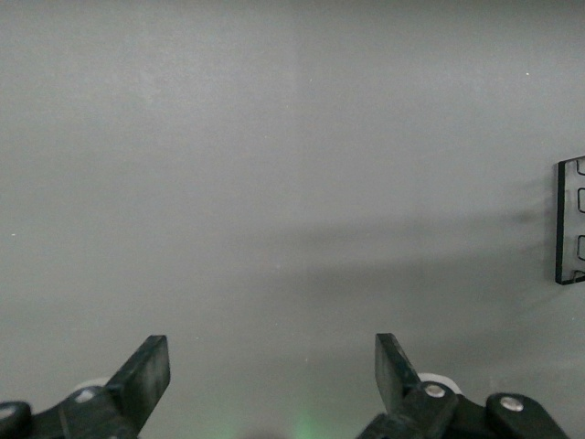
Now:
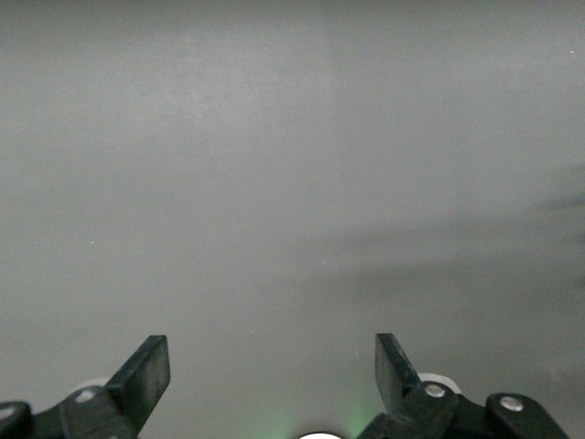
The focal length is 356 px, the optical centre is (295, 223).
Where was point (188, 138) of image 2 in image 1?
[135, 124]
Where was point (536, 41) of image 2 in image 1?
[496, 59]
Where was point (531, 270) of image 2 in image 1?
[479, 281]
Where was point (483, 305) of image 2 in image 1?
[433, 314]
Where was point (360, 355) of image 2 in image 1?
[310, 363]
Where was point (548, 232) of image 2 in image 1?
[497, 245]
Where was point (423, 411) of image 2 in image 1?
on the gripper
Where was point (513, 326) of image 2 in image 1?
[459, 335]
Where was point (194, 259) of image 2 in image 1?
[135, 258]
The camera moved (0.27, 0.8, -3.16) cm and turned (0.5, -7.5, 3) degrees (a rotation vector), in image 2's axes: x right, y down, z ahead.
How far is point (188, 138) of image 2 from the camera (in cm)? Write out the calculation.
Same point in image 1: (135, 124)
Lens distortion: small
Without the rotation = (135, 124) rotated by (-0.5, 7.5, -3) degrees = (184, 139)
Disparity in x = 184 - 188 = -4 px, too small to triangulate
Depth: about 57.0 cm
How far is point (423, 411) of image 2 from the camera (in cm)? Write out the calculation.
Same point in image 1: it moves with the camera, so can't triangulate
Depth: about 9.5 cm
